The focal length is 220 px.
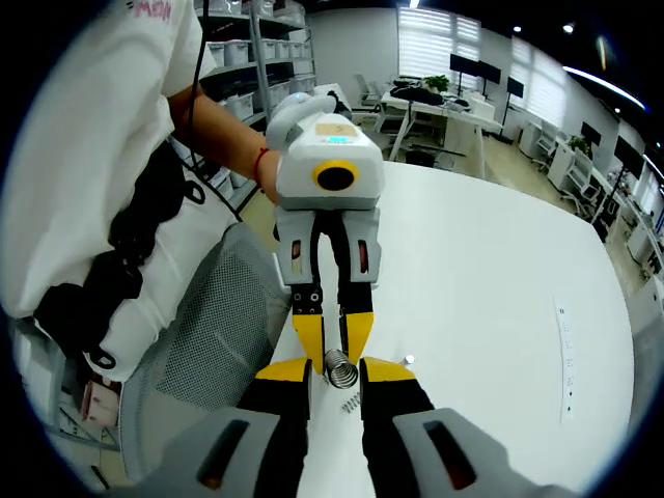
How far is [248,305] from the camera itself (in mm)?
324

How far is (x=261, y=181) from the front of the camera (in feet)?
0.703

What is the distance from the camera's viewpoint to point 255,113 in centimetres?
168.7

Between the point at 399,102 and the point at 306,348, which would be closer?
the point at 306,348

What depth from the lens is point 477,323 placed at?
0.312m

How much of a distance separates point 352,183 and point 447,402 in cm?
32.1

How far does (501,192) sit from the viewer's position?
0.562m

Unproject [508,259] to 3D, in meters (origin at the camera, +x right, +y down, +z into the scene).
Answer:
(0.399, 0.007, 0.390)

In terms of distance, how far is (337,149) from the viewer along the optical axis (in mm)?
114

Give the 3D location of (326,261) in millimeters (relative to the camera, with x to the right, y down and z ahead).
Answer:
(-19, 10, 420)

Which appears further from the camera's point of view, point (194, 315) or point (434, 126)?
point (434, 126)

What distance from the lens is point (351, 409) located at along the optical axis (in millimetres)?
251

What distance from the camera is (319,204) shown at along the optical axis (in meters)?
0.160

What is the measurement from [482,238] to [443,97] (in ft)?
7.088

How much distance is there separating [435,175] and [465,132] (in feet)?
7.809

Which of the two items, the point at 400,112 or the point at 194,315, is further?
the point at 400,112

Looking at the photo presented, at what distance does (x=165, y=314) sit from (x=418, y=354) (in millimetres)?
338

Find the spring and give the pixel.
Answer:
(341, 368)
